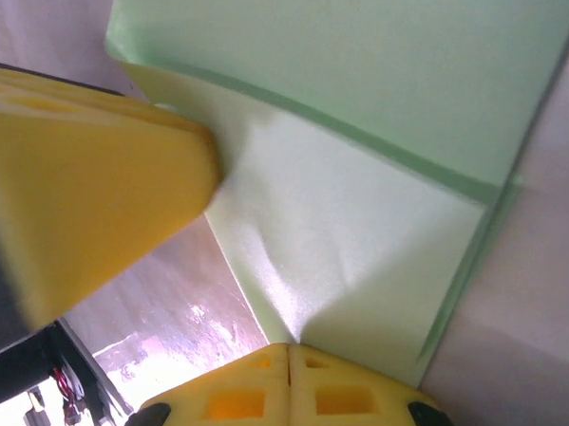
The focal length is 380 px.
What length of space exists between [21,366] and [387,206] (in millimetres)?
395

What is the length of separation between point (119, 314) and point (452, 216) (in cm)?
18.4

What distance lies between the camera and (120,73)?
0.371ft

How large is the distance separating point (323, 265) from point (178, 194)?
3.2 centimetres

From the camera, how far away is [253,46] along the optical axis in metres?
0.073

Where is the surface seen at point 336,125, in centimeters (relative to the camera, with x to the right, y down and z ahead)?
(0.9, -1.5, 6.5)

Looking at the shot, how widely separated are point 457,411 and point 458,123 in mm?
50

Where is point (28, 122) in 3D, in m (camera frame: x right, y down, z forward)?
(-0.035, -0.012, 0.051)

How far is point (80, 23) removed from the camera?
12.2 centimetres

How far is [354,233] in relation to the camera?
69mm

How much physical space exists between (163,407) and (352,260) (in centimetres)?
4.2

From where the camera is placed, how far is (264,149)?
78 millimetres

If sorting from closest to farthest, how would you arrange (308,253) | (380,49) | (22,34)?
(380,49)
(308,253)
(22,34)

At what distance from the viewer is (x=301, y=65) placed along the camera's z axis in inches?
2.60

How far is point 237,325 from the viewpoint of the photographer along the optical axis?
0.109 meters

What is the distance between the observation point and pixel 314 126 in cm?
6.8

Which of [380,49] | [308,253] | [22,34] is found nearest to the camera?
[380,49]

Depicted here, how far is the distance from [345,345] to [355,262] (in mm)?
21

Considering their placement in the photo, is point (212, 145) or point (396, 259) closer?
point (396, 259)

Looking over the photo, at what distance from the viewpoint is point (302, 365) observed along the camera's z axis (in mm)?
77

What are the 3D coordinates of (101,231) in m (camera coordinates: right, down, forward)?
(-0.030, 0.003, 0.061)

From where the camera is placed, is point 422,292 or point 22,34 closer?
point 422,292

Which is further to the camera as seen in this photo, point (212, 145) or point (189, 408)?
point (212, 145)
